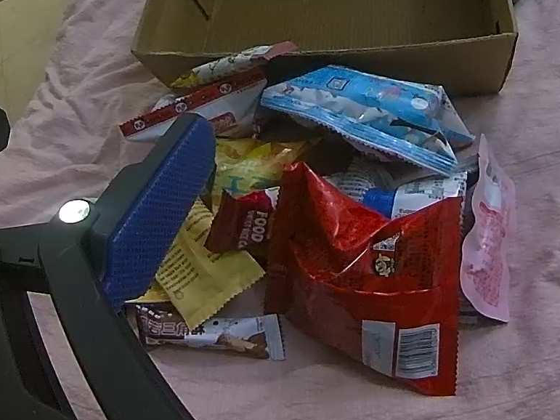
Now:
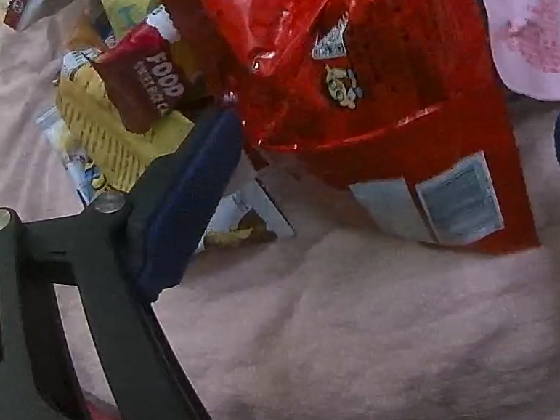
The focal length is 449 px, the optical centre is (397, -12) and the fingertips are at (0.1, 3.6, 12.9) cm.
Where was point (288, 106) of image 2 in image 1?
[349, 267]
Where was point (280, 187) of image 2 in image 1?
[286, 327]
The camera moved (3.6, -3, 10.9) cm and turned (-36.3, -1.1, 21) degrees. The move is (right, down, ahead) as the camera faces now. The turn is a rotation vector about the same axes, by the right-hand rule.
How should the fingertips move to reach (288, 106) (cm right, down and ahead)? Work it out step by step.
In image 1: (349, 267)
Lens distortion: too large to triangulate
Depth ≈ 10.6 cm
Right of the camera ≈ -2.7 cm
Down from the camera ≈ 2.9 cm
From the fingertips = (right, down, depth) - fingertips = (-2.7, 2.9, 10.6) - (0.1, 3.6, 12.9) = (-2.8, -0.7, -2.3) cm
Between the fingers? maybe
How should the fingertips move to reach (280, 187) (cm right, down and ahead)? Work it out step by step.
In image 1: (286, 327)
Lens distortion: too large to triangulate
Depth ≈ 16.3 cm
Right of the camera ≈ -4.7 cm
Down from the camera ≈ 8.0 cm
From the fingertips = (right, down, depth) - fingertips = (-4.7, 8.0, 16.3) - (0.1, 3.6, 12.9) = (-4.8, 4.4, 3.4) cm
Between the fingers? no
